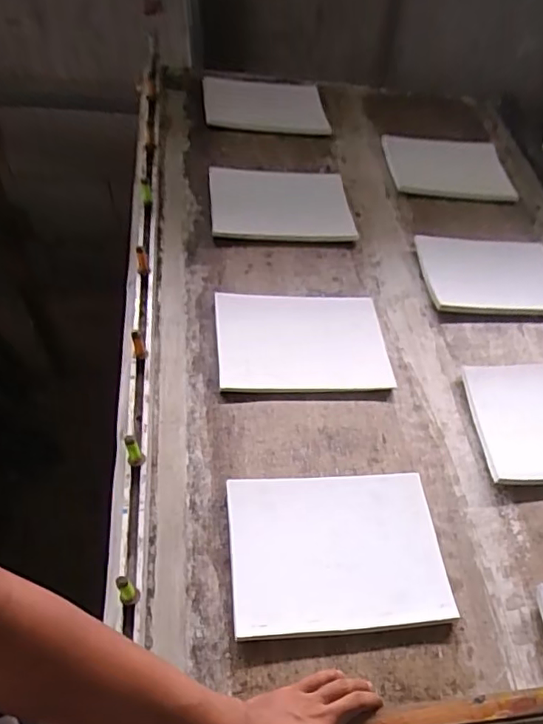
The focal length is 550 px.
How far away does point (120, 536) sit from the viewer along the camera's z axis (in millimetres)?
646

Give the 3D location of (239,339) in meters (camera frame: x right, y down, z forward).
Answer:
(-0.043, -0.022, 0.898)

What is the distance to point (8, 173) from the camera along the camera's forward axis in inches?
63.03

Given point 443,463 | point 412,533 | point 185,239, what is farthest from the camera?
point 185,239

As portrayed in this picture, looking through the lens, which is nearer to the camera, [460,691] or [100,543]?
[460,691]

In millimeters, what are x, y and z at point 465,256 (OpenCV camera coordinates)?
(359, -178, 1057)

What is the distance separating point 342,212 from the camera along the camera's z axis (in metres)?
1.103

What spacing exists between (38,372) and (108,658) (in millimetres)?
1316

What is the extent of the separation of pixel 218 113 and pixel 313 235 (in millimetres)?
356

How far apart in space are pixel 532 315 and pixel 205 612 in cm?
74.7

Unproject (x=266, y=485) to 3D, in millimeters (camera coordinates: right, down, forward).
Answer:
(-6, 166, 718)

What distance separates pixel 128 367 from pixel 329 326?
31.4 centimetres

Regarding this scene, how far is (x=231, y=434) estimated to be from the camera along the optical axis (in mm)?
796

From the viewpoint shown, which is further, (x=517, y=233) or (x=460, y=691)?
(x=517, y=233)

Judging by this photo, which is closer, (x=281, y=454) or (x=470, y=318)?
(x=281, y=454)

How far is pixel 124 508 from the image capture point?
0.675 meters

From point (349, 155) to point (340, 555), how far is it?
884 mm

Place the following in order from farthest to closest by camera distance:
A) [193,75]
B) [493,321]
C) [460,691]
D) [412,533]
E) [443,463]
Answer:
[193,75]
[493,321]
[443,463]
[412,533]
[460,691]

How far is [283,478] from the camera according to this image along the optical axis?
736 millimetres

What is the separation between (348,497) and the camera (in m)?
0.711

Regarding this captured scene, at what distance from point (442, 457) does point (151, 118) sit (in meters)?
0.819

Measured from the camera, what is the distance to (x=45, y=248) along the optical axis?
1645 mm

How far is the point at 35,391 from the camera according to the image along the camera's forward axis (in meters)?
1.607
